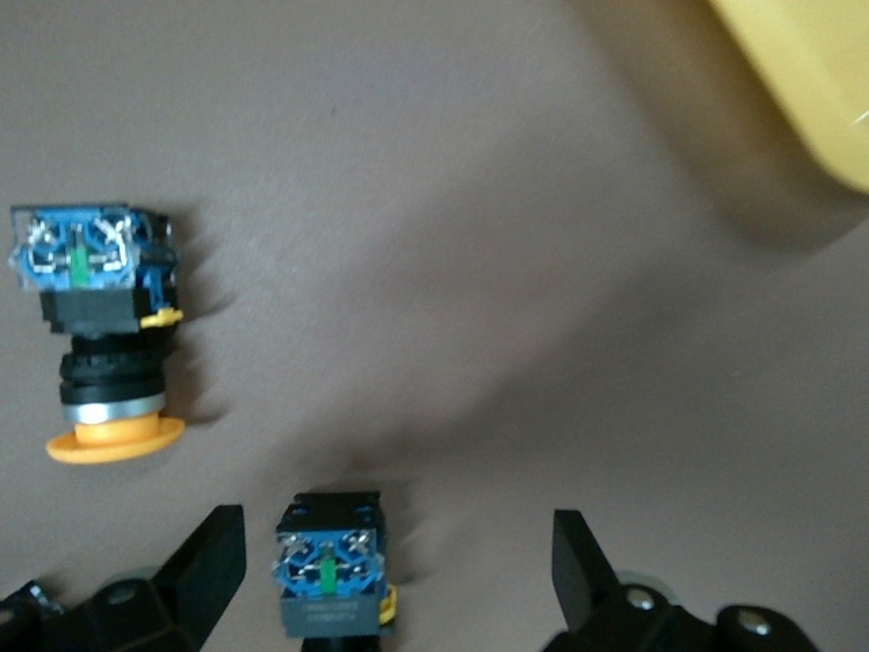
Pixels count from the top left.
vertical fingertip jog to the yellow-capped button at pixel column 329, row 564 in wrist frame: down 0.02 m
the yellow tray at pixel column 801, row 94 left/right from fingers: right 0.12 m
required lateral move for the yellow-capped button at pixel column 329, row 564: left
